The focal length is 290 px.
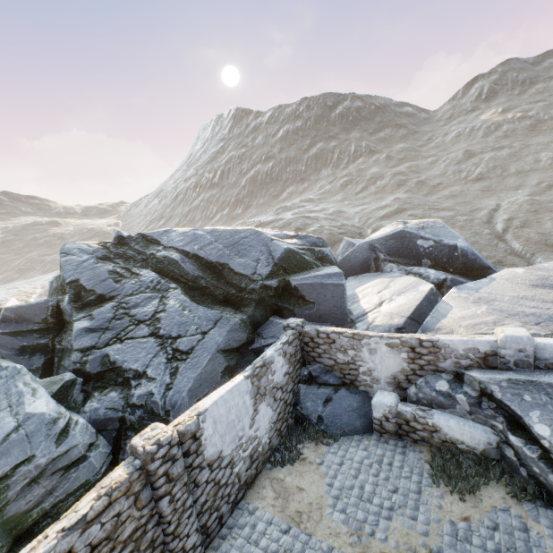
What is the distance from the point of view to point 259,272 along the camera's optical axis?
1301 cm

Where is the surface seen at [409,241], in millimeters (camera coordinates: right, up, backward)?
(7802, 2094, -16773)

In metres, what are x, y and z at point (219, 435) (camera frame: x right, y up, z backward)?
(-1.36, -3.78, -6.86)

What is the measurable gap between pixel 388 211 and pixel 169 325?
121 feet

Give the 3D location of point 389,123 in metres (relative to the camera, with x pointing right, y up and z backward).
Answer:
(31.13, 42.29, -78.34)

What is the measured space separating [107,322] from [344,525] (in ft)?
33.2

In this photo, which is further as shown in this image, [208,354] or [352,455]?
[208,354]

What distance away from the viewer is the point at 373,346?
9234 mm

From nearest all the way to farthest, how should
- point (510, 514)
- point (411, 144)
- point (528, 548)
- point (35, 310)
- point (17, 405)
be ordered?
point (528, 548), point (510, 514), point (17, 405), point (35, 310), point (411, 144)

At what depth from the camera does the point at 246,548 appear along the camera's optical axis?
20.9ft

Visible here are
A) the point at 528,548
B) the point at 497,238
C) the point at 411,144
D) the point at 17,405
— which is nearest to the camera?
the point at 528,548

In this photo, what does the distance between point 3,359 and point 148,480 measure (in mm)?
12324

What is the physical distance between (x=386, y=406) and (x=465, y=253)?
10.8 meters

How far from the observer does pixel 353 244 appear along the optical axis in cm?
2111

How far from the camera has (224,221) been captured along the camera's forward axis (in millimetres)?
73065

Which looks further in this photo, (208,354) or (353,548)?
(208,354)

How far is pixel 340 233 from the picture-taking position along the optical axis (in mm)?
33815

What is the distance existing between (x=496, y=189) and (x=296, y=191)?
41959mm

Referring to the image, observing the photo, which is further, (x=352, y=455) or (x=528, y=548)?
(x=352, y=455)

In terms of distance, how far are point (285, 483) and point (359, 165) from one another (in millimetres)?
71597

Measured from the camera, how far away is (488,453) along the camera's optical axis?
7.52 metres

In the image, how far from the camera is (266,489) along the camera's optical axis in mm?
7727

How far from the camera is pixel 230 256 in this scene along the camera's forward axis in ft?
45.5
